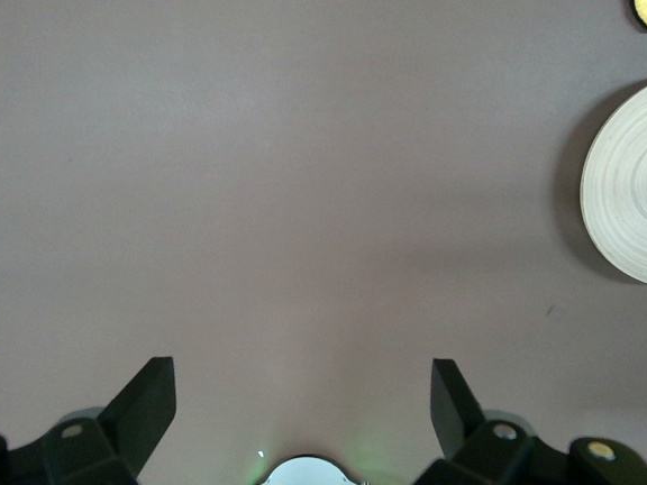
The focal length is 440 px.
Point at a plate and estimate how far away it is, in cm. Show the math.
Pixel: (635, 167)
Opposite edges: (633, 97), (633, 276)
Span in the image = 276 - 97 = 179 px
Physical span: about 25.1 cm
Distance from the camera = focal length * physical span / span in the image = 440 * 25.1 / 179 = 61.7 cm
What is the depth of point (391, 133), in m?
0.618
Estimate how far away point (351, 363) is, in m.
0.686
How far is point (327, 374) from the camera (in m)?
0.690
